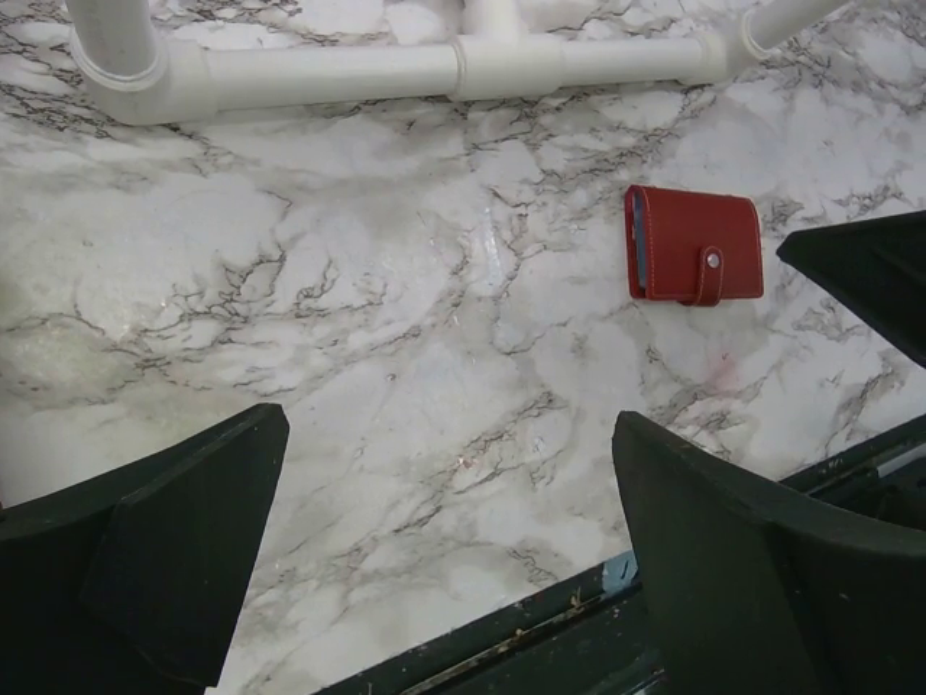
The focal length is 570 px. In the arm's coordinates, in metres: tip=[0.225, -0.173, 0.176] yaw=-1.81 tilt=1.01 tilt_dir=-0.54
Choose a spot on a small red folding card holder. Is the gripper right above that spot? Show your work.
Small red folding card holder: at (692, 242)
Where the gripper would land: (322, 410)
Offset right in the image ≈ 0.238 m
Offset up in the image ≈ 0.108 m
Image right, in the arm's axes = (cos(yaw), sin(yaw)) = (cos(-1.81), sin(-1.81)) = (-0.237, -0.972)
Image up, in the arm's axes = (-sin(yaw), cos(yaw)) = (0.972, -0.237)
Move = offset right × image right + offset up × image up = 0.238 × (-0.237, -0.972) + 0.108 × (0.972, -0.237) = (0.049, -0.257) m
Target = tip + move = (0.225, -0.173) + (0.049, -0.257) = (0.274, -0.430) m
Distance to move = √(0.049² + (-0.257)²) = 0.262 m
Lined up (within 0.02 m)? 0.262 ≥ 0.02, so no
